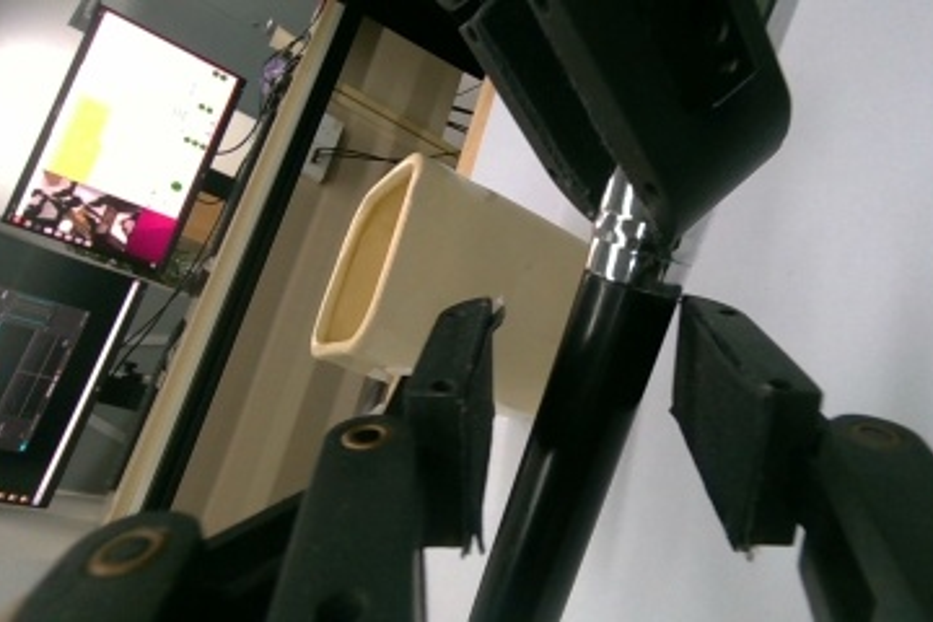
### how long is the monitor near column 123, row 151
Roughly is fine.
2 feet

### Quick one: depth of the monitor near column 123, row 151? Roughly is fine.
5 feet

